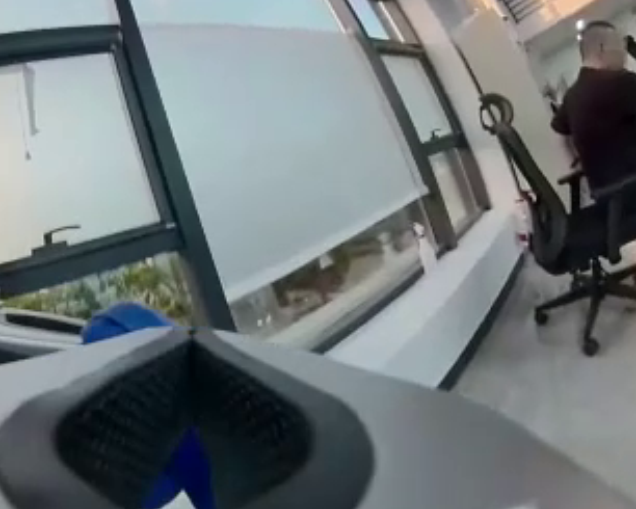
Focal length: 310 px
Camera-to-surface at (449, 183) range? Roughly is fine. Reply in plain English.
2.6 m from the camera.
Work out how far the surface at (402, 308) is from the camera's viewpoint. Roughly is fine. Reply in plain English.
1.6 m.
distance from camera to the surface at (252, 260)? Roughly is fine. Reply in plain English.
It's 1.2 m away.
i need the depth for the surface at (96, 277)
Roughly is fine. Reply in plain English.
Depth: 0.9 m.
What is the distance between the camera and the surface at (468, 192)? Roughly is fine. Reply in plain English.
It's roughly 2.8 m from the lens.
